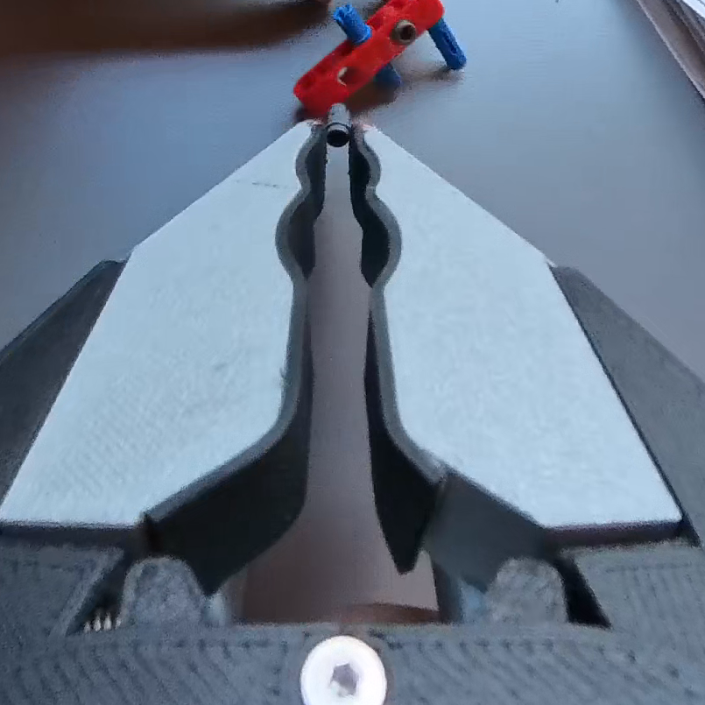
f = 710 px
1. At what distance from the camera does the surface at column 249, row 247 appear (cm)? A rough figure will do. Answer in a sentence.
Measured from the camera, the surface at column 249, row 247 is 10 cm away.
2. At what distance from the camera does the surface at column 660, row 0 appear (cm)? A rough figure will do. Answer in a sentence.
Measured from the camera, the surface at column 660, row 0 is 17 cm away.
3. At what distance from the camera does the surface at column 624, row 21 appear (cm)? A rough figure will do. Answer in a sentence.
Measured from the camera, the surface at column 624, row 21 is 17 cm away.
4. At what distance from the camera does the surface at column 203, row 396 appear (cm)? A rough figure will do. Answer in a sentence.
Measured from the camera, the surface at column 203, row 396 is 8 cm away.
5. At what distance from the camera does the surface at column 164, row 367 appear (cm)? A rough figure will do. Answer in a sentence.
Measured from the camera, the surface at column 164, row 367 is 8 cm away.
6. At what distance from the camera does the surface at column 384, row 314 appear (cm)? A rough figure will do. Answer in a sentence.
Measured from the camera, the surface at column 384, row 314 is 9 cm away.
